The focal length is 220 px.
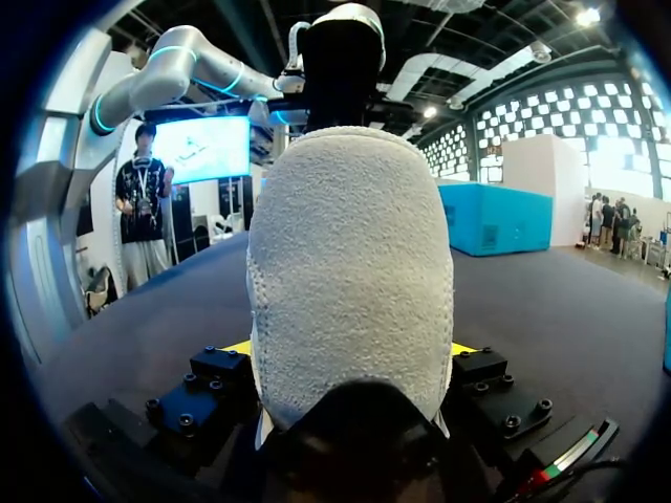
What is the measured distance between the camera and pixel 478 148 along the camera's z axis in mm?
4993

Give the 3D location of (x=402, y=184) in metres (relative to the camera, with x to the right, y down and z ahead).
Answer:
(0.016, -0.022, 0.062)

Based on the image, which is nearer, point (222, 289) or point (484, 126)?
point (222, 289)

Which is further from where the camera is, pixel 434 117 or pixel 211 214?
pixel 434 117

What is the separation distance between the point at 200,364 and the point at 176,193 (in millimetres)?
3022

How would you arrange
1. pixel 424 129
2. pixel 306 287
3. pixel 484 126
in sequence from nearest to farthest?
pixel 306 287
pixel 484 126
pixel 424 129

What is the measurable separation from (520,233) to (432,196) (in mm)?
473

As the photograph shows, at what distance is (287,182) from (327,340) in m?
0.046

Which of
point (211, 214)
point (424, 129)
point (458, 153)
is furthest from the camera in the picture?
point (424, 129)

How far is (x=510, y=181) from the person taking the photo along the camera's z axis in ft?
13.675

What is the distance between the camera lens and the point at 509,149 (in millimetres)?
3958

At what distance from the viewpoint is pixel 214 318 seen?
0.194m

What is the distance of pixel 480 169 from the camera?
507.9 cm

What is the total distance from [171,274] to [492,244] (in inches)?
25.27

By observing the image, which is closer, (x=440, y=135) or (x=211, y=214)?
(x=211, y=214)

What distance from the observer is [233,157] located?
1.707 metres

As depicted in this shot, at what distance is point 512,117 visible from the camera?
11.880 ft

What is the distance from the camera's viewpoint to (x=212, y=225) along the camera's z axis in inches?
125.23

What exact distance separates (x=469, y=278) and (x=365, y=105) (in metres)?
0.256

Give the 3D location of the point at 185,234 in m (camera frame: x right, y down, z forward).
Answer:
(-2.163, -0.309, 2.299)

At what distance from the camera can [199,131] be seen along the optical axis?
1.446 m

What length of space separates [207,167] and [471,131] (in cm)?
668.0

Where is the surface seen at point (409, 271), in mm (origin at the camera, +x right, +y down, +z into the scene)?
(16, 4, 59)
